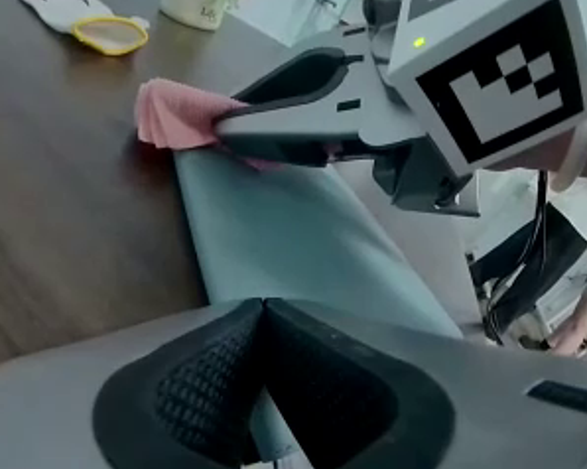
What's the camera's distance to the teal notebook at 284,235? Measure in centimeters. Round it. Reply in plain English.
Maybe 17 centimeters.
distance camera the surface at 146,290
Measure in centimeters. Round it. Reply in plain English.
The camera is 12 centimeters from the surface at 146,290.
how far the teal notebook at 284,235 from the surface at 339,335
Measure in centimeters. Round it. Reply in plain English.
Best guess: 9 centimeters.
